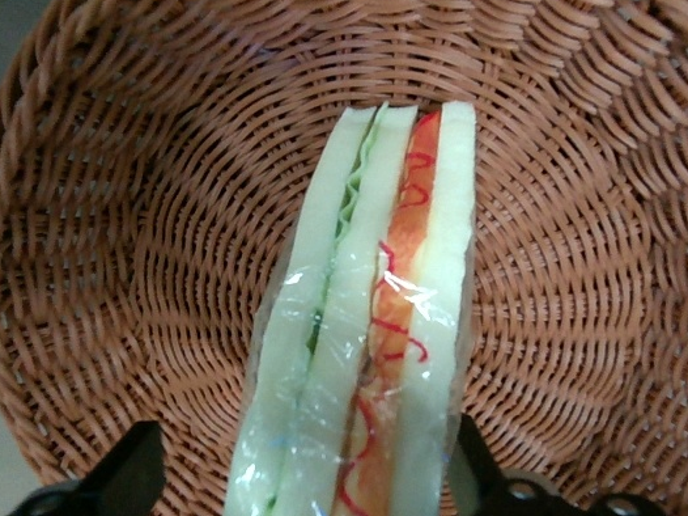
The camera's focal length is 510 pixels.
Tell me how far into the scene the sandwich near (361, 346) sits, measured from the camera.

~12.9 cm.

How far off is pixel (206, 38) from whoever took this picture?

~17.7 cm.

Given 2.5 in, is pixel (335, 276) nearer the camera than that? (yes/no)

No.

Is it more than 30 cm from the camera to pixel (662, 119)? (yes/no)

No.

